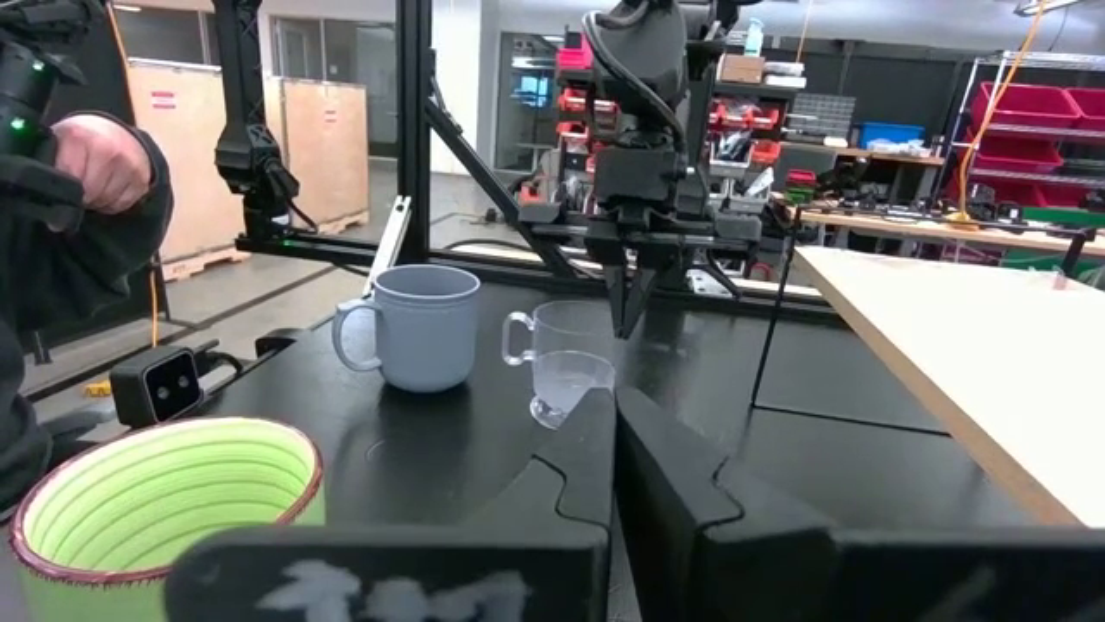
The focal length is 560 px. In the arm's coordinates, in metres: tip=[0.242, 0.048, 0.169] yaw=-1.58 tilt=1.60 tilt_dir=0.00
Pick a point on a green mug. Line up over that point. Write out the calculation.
Green mug: at (194, 477)
Spot straight below the gripper: below the image
Offset right in the image ≈ -0.149 m
Offset up in the image ≈ 0.091 m
Image right, in the arm's axes = (cos(yaw), sin(yaw)) = (cos(-1.58), sin(-1.58)) = (-0.009, -1.000)
Image up, in the arm's axes = (-sin(yaw), cos(yaw)) = (1.000, -0.009)
Move = offset right * image right + offset up * image up = -0.149 * (-0.009, -1.000) + 0.091 * (1.000, -0.009) = (0.092, 0.148) m
Target = tip + move = (0.242, 0.048) + (0.092, 0.148) = (0.334, 0.196) m
Length of the move = sqrt(0.092^2 + 0.148^2) = 0.174 m
Lined up already (within 0.02 m)? 0.174 >= 0.02, so no
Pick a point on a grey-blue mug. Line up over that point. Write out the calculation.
Grey-blue mug: at (423, 303)
Spot straight below the gripper: below the image
Offset right in the image ≈ -0.108 m
Offset up in the image ≈ 0.313 m
Image right, in the arm's axes = (cos(yaw), sin(yaw)) = (cos(-1.58), sin(-1.58)) = (-0.009, -1.000)
Image up, in the arm's axes = (-sin(yaw), cos(yaw)) = (1.000, -0.009)
Move = offset right * image right + offset up * image up = -0.108 * (-0.009, -1.000) + 0.313 * (1.000, -0.009) = (0.314, 0.105) m
Target = tip + move = (0.242, 0.048) + (0.314, 0.105) = (0.556, 0.153) m
Length of the move = sqrt(0.314^2 + 0.105^2) = 0.331 m
Lined up already (within 0.02 m)? 0.331 >= 0.02, so no
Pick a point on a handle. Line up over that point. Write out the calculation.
Handle: at (363, 365)
Spot straight below the gripper: below the image
Offset right in the image ≈ -0.162 m
Offset up in the image ≈ 0.328 m
Image right, in the arm's axes = (cos(yaw), sin(yaw)) = (cos(-1.58), sin(-1.58)) = (-0.009, -1.000)
Image up, in the arm's axes = (-sin(yaw), cos(yaw)) = (1.000, -0.009)
Move = offset right * image right + offset up * image up = -0.162 * (-0.009, -1.000) + 0.328 * (1.000, -0.009) = (0.329, 0.159) m
Target = tip + move = (0.242, 0.048) + (0.329, 0.159) = (0.571, 0.207) m
Length of the move = sqrt(0.329^2 + 0.159^2) = 0.365 m
Lined up already (within 0.02 m)? 0.365 >= 0.02, so no
